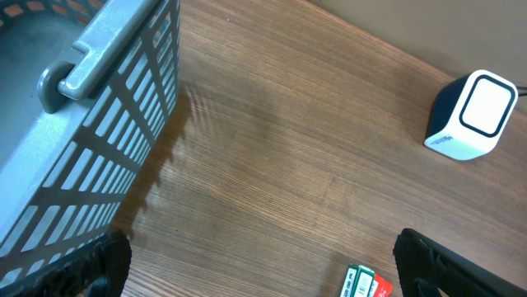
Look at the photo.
(1) How far is the green packet from the end effector fingertips?
A: 7 in B: 13 in
Solution: B
(2) Quick one: gripper-relative move to the grey slatted plastic basket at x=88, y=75, all three components?
A: 3 in right; 2 in down; 2 in forward B: 3 in right; 2 in up; 2 in forward C: 3 in left; 2 in up; 2 in forward D: 3 in left; 2 in down; 2 in forward
Solution: C
